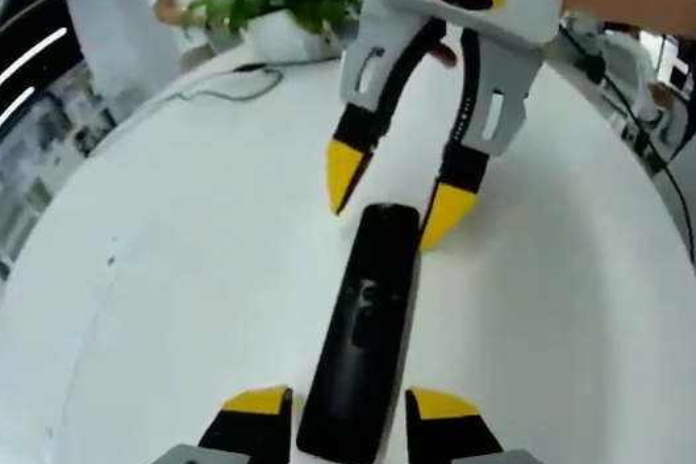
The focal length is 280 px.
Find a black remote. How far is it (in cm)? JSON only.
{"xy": [354, 384], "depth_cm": 11.5}
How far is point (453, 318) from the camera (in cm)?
14.4
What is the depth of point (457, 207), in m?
0.138
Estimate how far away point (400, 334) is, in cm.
13.2
